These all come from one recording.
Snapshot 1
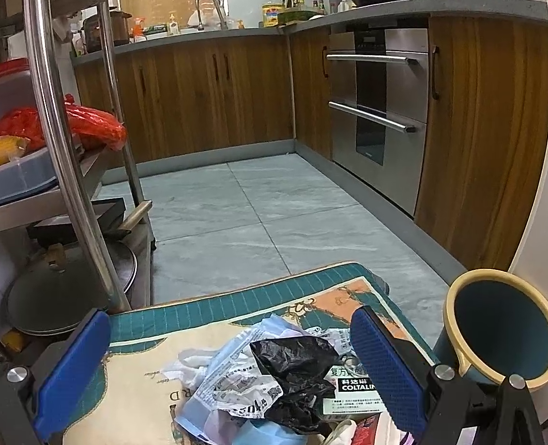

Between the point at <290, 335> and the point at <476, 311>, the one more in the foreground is the point at <290, 335>.
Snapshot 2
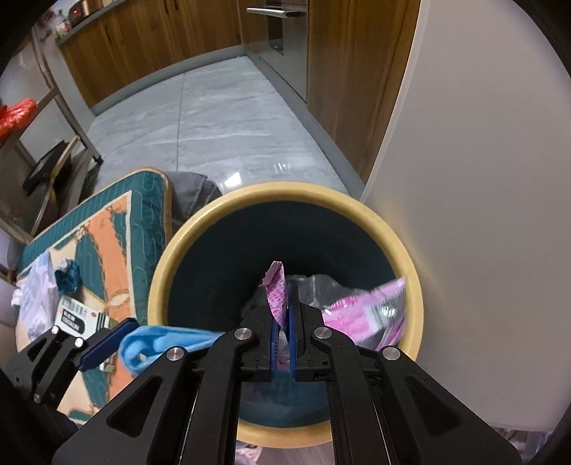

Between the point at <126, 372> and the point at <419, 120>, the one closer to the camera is the point at <419, 120>.
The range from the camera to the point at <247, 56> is 43.0 inches.
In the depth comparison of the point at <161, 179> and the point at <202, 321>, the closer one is the point at <202, 321>.
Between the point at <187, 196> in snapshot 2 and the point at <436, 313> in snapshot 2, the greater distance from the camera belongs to the point at <187, 196> in snapshot 2.
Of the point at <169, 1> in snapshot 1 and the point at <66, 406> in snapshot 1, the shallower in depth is the point at <66, 406> in snapshot 1.
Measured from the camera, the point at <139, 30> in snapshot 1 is 63.2 inches away.
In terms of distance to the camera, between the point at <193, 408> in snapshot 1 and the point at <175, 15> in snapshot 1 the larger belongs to the point at <175, 15> in snapshot 1.
